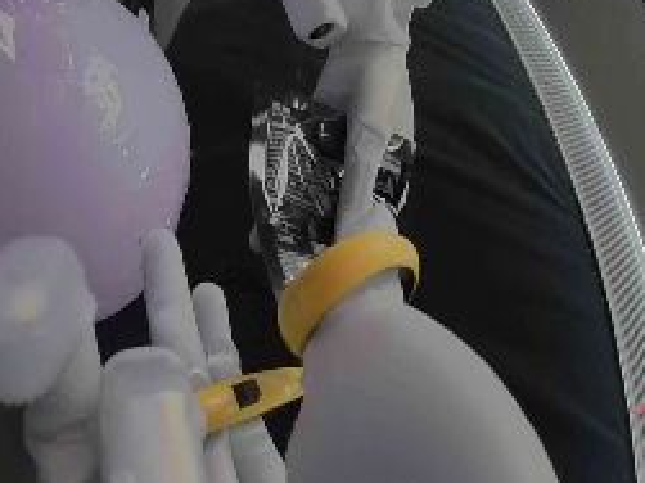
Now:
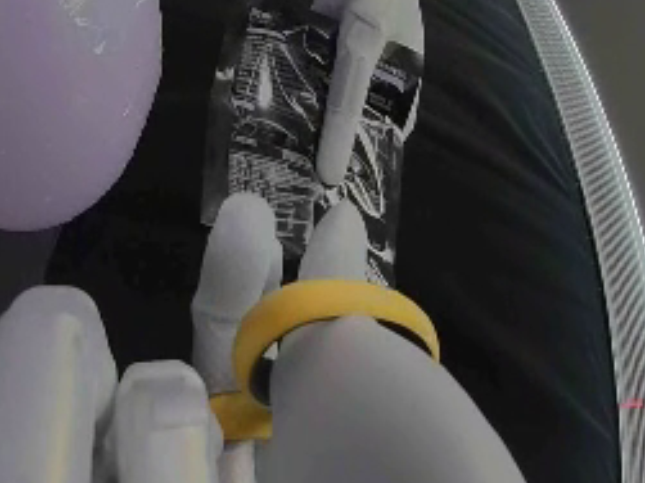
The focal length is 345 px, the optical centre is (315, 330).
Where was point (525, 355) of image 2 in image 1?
[534, 375]
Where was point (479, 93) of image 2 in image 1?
[473, 122]
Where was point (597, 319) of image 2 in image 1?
[602, 330]
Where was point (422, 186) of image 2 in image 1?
[424, 221]
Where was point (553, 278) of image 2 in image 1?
[557, 295]
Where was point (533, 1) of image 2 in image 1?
[519, 20]
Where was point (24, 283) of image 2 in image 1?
hidden
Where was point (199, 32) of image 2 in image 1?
[201, 88]
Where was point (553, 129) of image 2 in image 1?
[547, 147]
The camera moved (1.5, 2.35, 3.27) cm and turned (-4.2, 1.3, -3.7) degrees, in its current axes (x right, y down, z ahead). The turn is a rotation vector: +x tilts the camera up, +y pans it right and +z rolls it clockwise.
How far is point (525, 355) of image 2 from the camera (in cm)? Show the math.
In image 1: (534, 375)
Lens distortion: too large to triangulate
Depth by eye ≈ 94.7 cm
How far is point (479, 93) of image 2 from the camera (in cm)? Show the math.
In image 1: (473, 122)
Lens distortion: too large to triangulate
Depth by eye ≈ 117.7 cm
